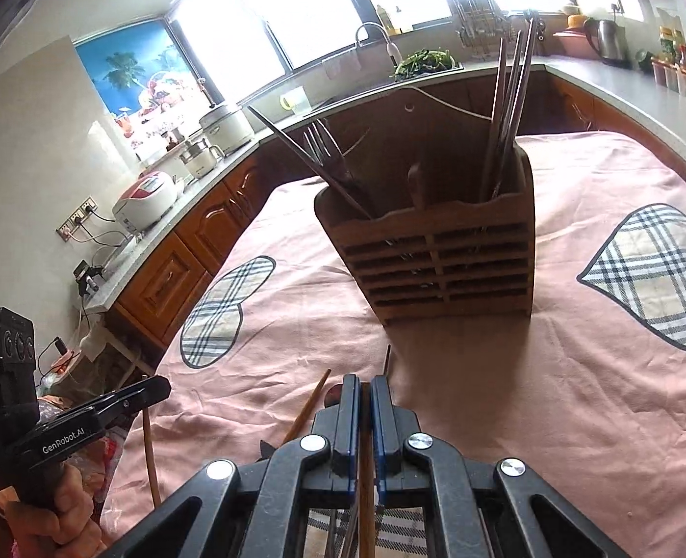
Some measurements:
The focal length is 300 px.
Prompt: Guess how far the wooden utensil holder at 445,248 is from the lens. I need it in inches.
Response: 7.7 inches

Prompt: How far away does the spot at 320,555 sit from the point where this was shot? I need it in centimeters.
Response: 14.6 centimeters

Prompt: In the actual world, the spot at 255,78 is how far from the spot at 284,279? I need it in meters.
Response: 2.195 meters

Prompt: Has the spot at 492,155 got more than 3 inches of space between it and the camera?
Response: yes

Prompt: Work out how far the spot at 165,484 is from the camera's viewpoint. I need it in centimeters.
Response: 23.8 centimeters

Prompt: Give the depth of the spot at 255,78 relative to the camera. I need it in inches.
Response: 73.3 inches

